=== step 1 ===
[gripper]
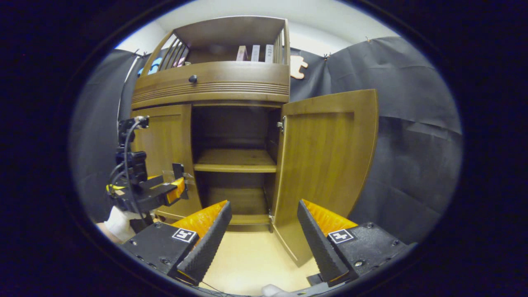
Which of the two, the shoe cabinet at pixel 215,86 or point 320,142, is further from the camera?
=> The shoe cabinet at pixel 215,86 is more distant.
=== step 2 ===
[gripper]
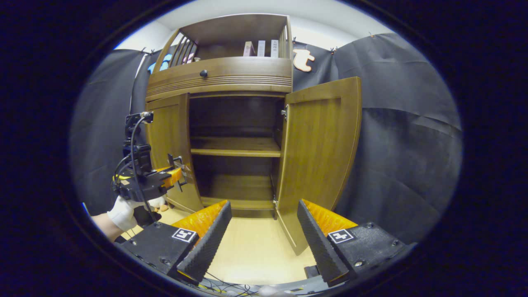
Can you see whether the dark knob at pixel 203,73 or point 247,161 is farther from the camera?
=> Point 247,161 is the farther one.
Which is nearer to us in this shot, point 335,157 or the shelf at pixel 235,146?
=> Point 335,157 is nearer.
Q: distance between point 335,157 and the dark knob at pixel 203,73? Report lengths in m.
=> Somewhere around 0.440 m.
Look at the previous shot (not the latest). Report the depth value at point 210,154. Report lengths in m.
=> 0.506 m, roughly.
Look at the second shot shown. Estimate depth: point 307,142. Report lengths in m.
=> Approximately 0.271 m.
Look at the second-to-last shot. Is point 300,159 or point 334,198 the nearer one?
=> Point 334,198 is closest.
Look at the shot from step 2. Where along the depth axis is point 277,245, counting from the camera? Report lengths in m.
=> 0.407 m from the camera.
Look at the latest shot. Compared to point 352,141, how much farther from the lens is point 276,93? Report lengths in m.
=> Depth difference is 0.216 m.
